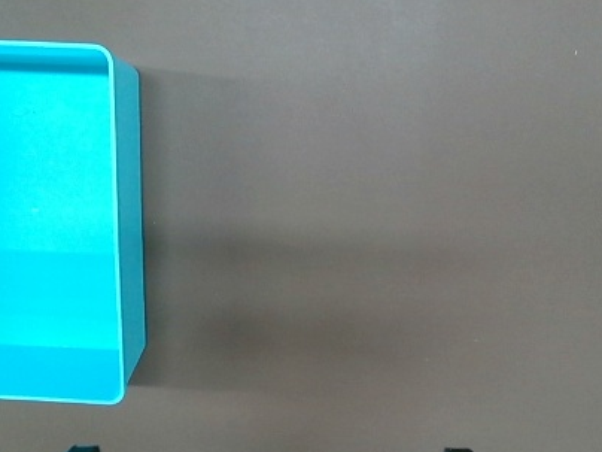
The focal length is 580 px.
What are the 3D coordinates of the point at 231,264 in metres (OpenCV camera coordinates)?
(-0.073, 0.041, 0.612)

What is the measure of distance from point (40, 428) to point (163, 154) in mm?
351

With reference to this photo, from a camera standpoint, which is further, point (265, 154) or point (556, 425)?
point (556, 425)

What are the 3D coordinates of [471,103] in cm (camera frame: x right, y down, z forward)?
(16.9, -12.1, 57.1)

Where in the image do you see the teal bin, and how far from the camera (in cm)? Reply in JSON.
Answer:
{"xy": [130, 237], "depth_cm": 55.5}

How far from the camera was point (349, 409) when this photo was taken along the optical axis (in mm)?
644

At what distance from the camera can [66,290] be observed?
2.037 ft

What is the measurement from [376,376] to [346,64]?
333 mm

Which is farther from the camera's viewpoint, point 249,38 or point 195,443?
point 195,443

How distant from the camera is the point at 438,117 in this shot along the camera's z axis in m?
0.575

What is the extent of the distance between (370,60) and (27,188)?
1.220 feet

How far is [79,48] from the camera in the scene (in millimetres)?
474

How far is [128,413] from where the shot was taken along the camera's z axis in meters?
0.652

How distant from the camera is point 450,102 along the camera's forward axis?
572 millimetres

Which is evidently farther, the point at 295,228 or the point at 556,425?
the point at 556,425

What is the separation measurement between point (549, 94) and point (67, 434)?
64.0 cm

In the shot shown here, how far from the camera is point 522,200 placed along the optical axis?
1.936ft

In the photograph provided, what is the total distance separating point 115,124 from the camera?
491 millimetres
